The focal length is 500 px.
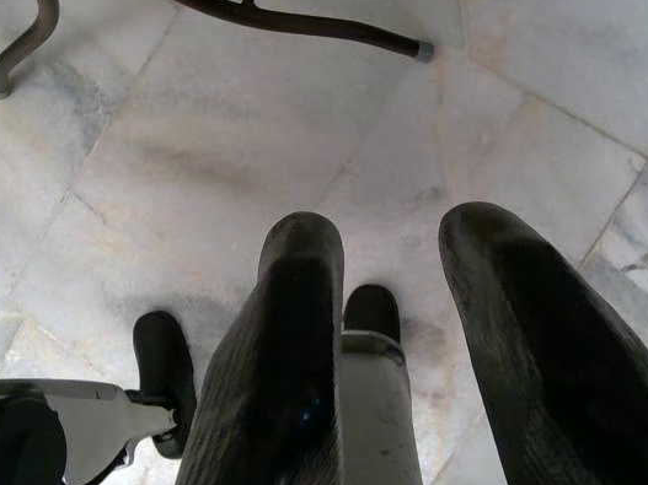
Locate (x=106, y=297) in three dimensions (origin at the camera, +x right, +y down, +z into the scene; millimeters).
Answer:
(-302, 77, 700)

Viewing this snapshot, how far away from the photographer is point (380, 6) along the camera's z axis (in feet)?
2.114

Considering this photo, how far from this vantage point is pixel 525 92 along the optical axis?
621mm

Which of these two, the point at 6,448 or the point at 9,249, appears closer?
the point at 6,448

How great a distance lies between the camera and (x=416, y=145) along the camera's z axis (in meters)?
0.637

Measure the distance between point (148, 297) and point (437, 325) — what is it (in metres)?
0.390

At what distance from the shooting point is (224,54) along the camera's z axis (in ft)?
2.212

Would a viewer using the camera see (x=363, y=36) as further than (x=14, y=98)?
No

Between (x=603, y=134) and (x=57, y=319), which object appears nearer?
(x=603, y=134)

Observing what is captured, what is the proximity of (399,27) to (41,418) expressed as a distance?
58.1 cm

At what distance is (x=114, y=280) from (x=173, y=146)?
0.203m

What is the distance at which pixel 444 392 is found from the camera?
63.8cm

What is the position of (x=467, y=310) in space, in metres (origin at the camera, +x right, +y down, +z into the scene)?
(0.027, 0.012, 0.091)

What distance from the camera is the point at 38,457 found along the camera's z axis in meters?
0.356

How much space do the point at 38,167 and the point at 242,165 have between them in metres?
0.307

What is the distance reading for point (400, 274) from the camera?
641 millimetres

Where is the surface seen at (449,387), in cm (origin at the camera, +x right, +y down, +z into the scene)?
(16.0, 18.5, 63.5)

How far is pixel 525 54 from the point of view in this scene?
2.041 feet

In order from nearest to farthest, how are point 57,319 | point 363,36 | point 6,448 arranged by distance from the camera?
point 6,448
point 363,36
point 57,319

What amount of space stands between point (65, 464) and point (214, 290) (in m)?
0.307

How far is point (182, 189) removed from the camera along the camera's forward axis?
0.683m

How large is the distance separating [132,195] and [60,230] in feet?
0.389

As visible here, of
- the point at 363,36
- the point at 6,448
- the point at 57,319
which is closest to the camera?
the point at 6,448
